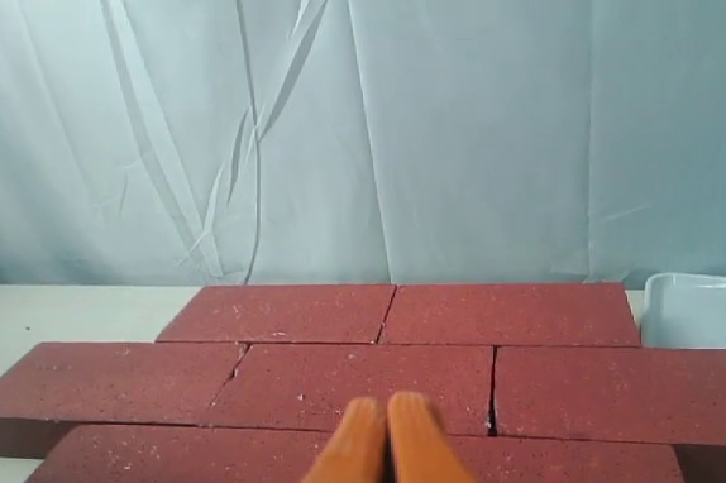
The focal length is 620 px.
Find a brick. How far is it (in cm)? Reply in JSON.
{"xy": [479, 315], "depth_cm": 62.2}
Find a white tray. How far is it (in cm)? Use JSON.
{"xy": [693, 310], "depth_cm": 67.9}
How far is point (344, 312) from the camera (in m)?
0.657
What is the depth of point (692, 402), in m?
0.480
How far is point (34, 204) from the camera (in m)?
0.886
